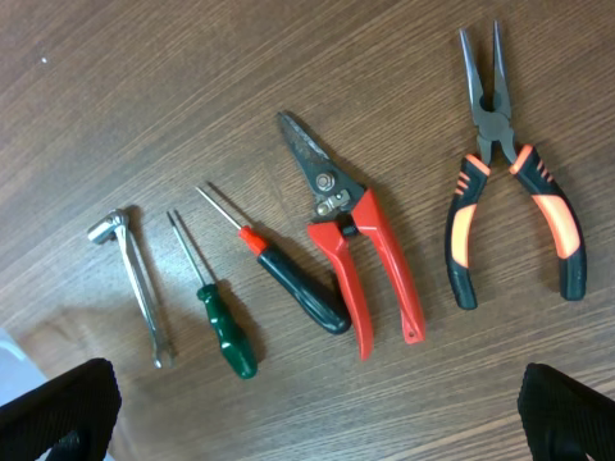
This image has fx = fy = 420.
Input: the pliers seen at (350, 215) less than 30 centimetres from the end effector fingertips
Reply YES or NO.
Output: YES
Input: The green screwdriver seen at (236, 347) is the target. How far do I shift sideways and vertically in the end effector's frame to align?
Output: left by 5.9 centimetres / down by 12.7 centimetres
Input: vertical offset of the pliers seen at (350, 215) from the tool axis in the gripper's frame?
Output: down by 3.3 centimetres
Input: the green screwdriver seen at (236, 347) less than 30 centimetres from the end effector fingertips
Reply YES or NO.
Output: YES
